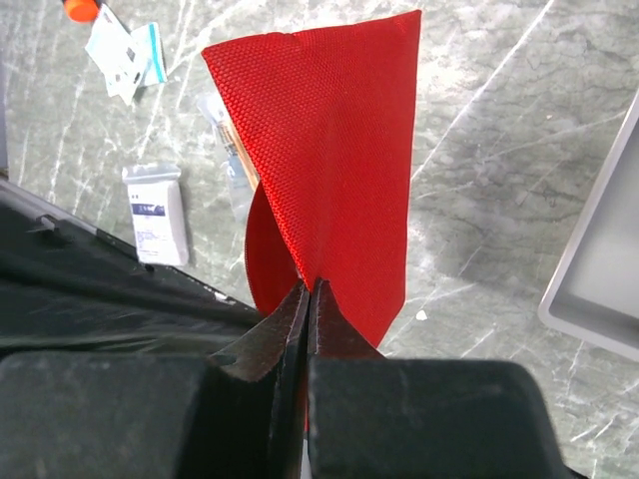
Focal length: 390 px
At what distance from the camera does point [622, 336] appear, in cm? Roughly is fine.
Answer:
roughly 25 centimetres
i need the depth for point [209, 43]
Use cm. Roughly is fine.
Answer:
roughly 39 centimetres
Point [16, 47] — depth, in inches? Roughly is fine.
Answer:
roughly 21 inches
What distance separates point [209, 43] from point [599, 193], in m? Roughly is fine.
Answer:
roughly 0.36 metres
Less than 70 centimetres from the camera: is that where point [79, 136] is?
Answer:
yes
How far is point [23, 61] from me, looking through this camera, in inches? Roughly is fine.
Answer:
roughly 21 inches
